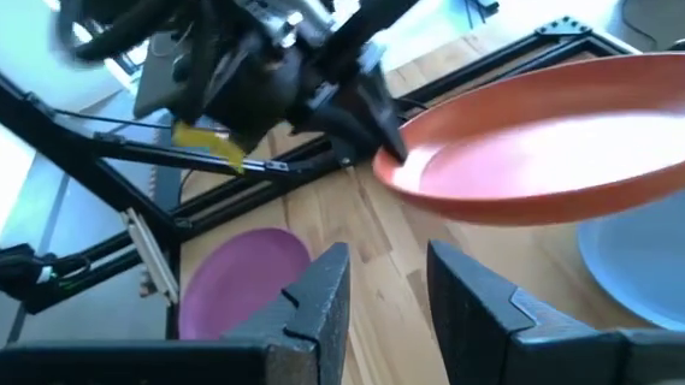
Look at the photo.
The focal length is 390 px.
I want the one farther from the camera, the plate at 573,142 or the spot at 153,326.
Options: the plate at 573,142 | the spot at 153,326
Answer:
the spot at 153,326
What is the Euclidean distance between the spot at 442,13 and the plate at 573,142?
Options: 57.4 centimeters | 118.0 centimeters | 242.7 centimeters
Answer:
242.7 centimeters
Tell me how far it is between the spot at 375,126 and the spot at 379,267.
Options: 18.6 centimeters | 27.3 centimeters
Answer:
27.3 centimeters
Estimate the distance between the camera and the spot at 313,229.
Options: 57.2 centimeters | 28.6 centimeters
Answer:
57.2 centimeters
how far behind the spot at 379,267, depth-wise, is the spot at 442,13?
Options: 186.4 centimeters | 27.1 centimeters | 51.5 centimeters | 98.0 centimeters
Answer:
186.4 centimeters
